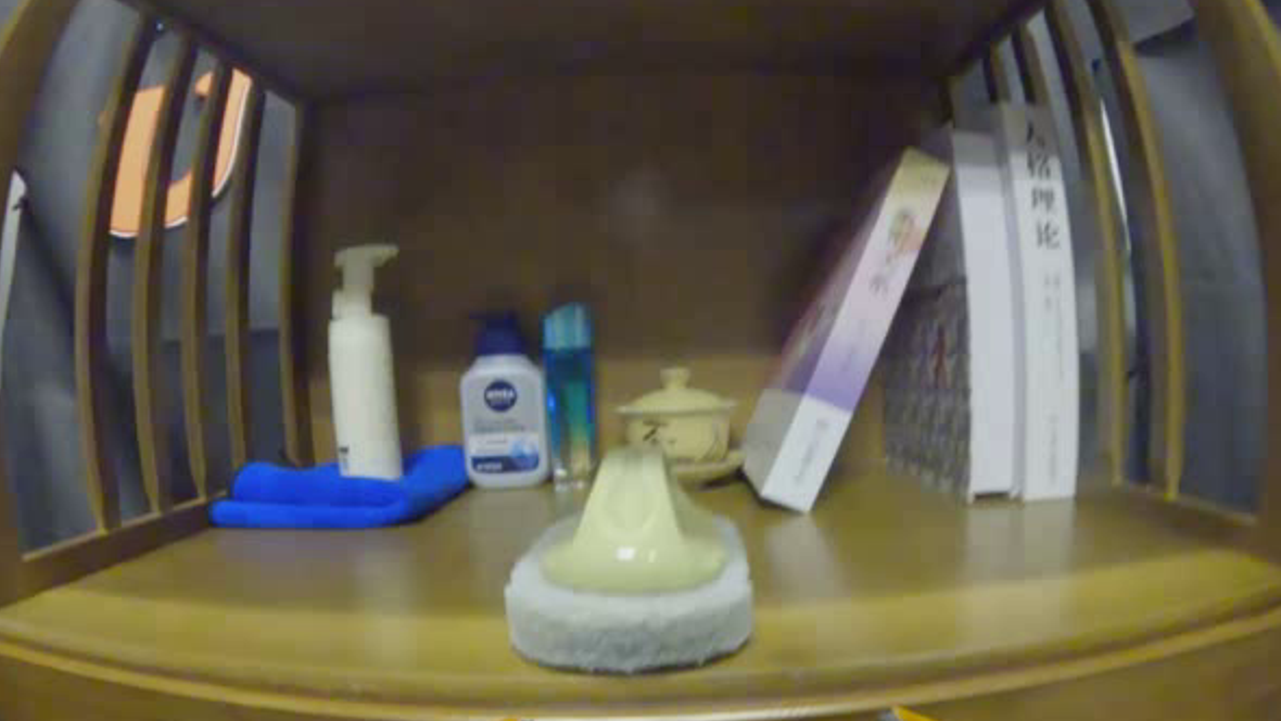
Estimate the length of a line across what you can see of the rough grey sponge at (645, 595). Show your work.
Real size ≈ 7.1 cm
Endpoints: (506, 593), (752, 597)
Size in the image = √((752 − 506)² + (597 − 593)²) = 246 px
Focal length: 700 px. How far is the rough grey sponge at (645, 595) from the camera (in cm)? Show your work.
Distance from the camera = focal length × real size / size in the image = 700 × 7.1 / 246 = 20.2 cm
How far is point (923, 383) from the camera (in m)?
0.442
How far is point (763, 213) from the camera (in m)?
0.511
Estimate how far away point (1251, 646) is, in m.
0.178
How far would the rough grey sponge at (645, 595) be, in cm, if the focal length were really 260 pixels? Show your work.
Distance from the camera = focal length × real size / size in the image = 260 × 7.1 / 246 = 7.5 cm
